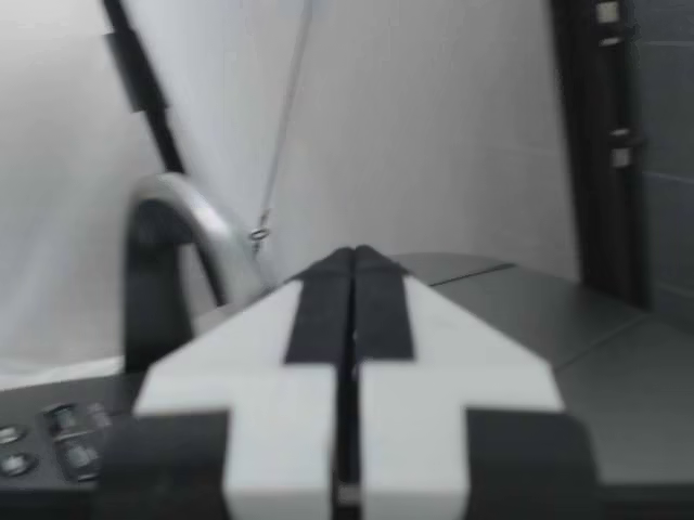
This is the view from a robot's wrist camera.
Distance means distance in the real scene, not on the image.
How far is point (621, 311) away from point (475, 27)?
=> Approximately 13.9 cm.
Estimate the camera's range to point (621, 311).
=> I'd estimate 25.0 cm.
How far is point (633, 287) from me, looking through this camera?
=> Close to 26.8 cm.
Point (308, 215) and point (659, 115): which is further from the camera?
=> It would be point (308, 215).
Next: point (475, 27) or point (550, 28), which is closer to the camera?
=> That's point (550, 28).
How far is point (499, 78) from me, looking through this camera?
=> The camera is 30.3 cm from point (499, 78).
